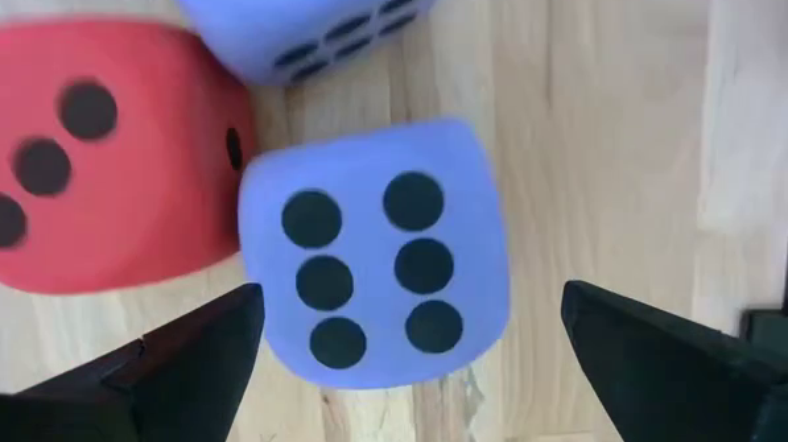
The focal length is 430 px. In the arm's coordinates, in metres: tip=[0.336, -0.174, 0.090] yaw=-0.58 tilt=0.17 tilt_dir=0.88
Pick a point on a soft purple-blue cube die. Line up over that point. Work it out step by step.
Soft purple-blue cube die: at (370, 250)
Where the gripper would land: (407, 278)
Offset right in the picture ≈ -0.011 m
Offset up in the picture ≈ 0.008 m
Picture right, in the arm's axes = (cos(yaw), sin(yaw)) = (cos(-0.58), sin(-0.58)) = (0.836, -0.548)
Picture up, in the arm's axes = (-sin(yaw), cos(yaw)) = (0.548, 0.836)
Move = offset right × picture right + offset up × picture up = -0.011 × (0.836, -0.548) + 0.008 × (0.548, 0.836) = (-0.005, 0.013) m
New position = tip + move = (0.336, -0.174) + (-0.005, 0.013) = (0.331, -0.161) m
Distance to move = √((-0.005)² + 0.013²) = 0.014 m
Lined up before moving (within 0.02 m)? 0.014 < 0.02, so yes
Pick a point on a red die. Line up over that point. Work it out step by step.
Red die: at (81, 153)
Where the gripper would land: (407, 278)
Offset right in the picture ≈ -0.089 m
Offset up in the picture ≈ 0.036 m
Picture right, in the arm's axes = (cos(yaw), sin(yaw)) = (cos(-0.58), sin(-0.58)) = (0.836, -0.548)
Picture up, in the arm's axes = (-sin(yaw), cos(yaw)) = (0.548, 0.836)
Move = offset right × picture right + offset up × picture up = -0.089 × (0.836, -0.548) + 0.036 × (0.548, 0.836) = (-0.055, 0.079) m
New position = tip + move = (0.336, -0.174) + (-0.055, 0.079) = (0.281, -0.095) m
Distance to move = √((-0.055)² + 0.079²) = 0.096 m
Lined up before moving (within 0.02 m)? 0.096 ≥ 0.02, so no
